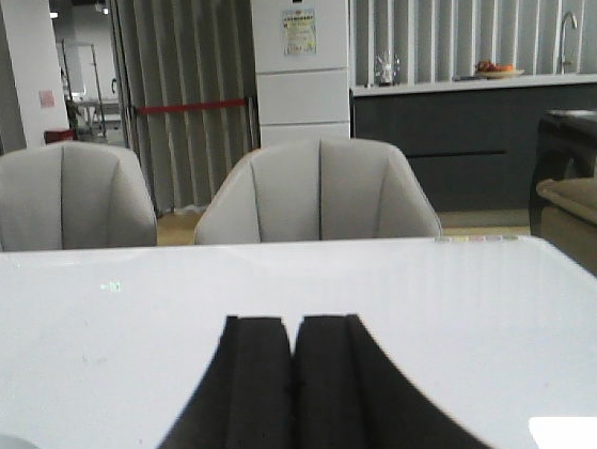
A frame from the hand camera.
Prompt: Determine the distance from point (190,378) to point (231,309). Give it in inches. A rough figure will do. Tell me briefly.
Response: Somewhere around 6 inches.

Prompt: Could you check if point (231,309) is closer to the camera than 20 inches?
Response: No.

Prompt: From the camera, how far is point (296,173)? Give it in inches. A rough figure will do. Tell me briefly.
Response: Looks like 44 inches.

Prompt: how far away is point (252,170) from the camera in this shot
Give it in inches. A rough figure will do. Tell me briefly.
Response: 43 inches.

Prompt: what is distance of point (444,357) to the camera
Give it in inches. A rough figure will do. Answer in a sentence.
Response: Its depth is about 22 inches.

